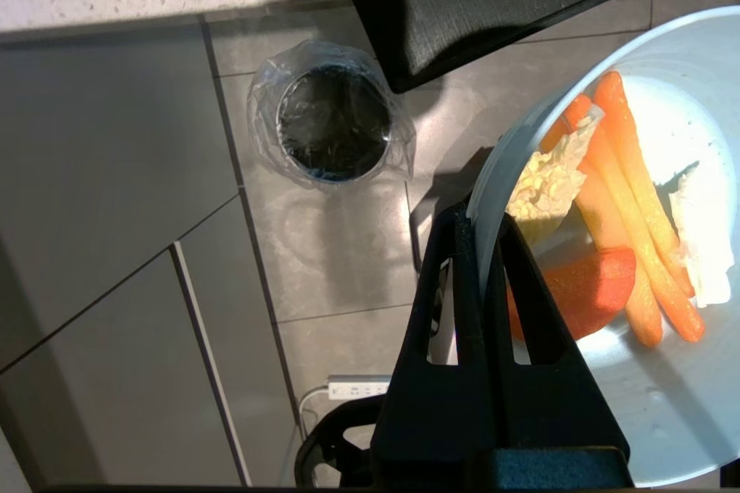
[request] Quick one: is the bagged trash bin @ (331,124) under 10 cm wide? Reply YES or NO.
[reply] NO
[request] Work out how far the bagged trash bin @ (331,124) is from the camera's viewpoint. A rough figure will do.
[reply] Close to 83 cm.
